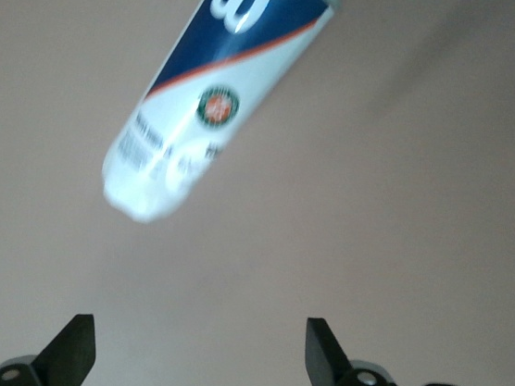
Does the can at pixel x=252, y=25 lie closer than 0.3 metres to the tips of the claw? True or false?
True.

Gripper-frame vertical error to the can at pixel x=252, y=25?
Up 0.162 metres.

